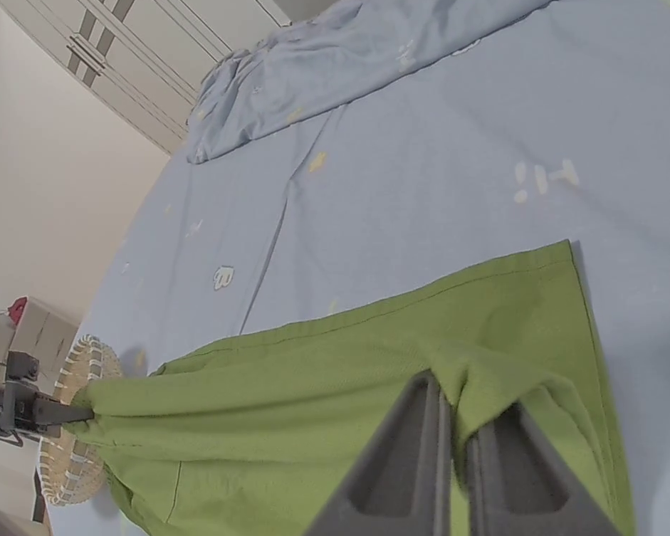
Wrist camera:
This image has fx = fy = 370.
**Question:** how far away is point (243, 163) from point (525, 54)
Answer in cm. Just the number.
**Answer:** 51.8

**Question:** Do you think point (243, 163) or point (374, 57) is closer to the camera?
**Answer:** point (374, 57)

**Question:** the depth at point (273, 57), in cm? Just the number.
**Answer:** 72.1

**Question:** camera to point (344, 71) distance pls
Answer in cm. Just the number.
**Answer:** 50.7

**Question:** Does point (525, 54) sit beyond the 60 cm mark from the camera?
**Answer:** No

